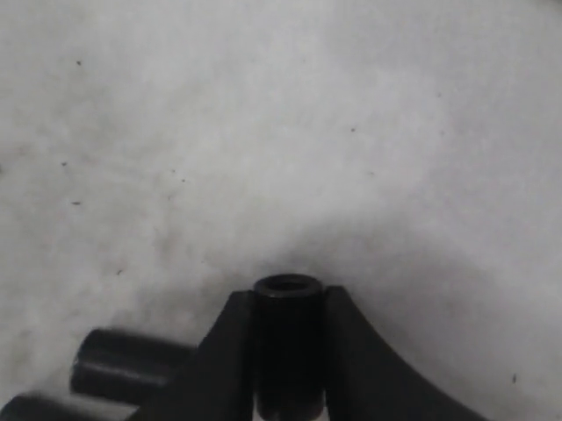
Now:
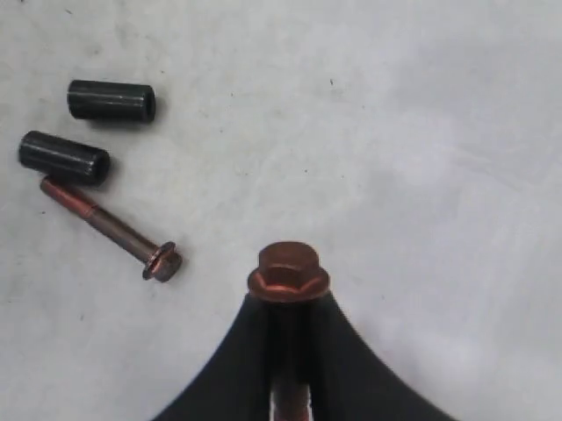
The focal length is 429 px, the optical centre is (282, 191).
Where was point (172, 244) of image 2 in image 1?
out of view
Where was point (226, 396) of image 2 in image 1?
on the gripper
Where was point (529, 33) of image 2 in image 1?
out of view
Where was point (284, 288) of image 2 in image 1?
moved
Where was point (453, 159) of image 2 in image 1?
out of view
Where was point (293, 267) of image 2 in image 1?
moved
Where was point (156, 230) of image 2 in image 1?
out of view
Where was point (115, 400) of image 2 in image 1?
out of view
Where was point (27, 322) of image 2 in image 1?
out of view
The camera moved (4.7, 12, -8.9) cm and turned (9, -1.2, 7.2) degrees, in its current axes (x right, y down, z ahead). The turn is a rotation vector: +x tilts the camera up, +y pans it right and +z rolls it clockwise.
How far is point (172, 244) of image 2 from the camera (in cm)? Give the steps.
Match in image 1: out of view, so can't triangulate
Depth by eye ~ 19.7 cm
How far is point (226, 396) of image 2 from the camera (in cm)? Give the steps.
Match in image 1: it moves with the camera, so can't triangulate
Depth by eye ~ 7.2 cm
